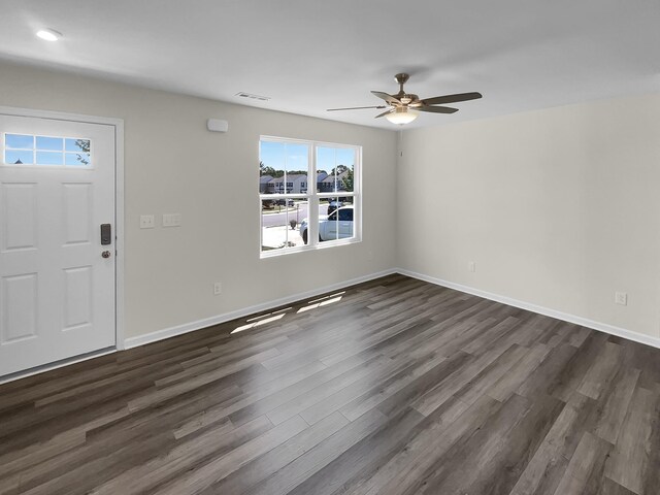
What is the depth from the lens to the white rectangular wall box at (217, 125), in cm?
364.3
